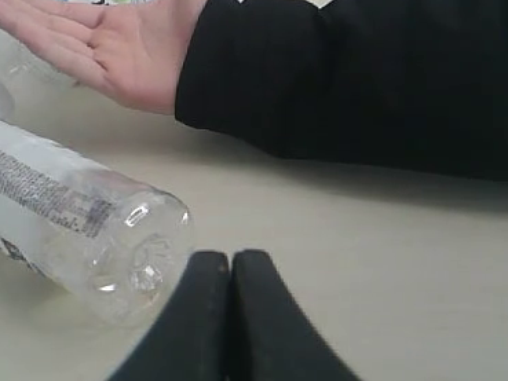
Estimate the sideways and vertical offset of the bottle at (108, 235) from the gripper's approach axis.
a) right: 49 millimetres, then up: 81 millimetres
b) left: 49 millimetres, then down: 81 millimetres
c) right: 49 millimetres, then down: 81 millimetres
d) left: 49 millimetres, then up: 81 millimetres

b

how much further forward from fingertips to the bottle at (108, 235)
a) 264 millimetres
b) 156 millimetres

b

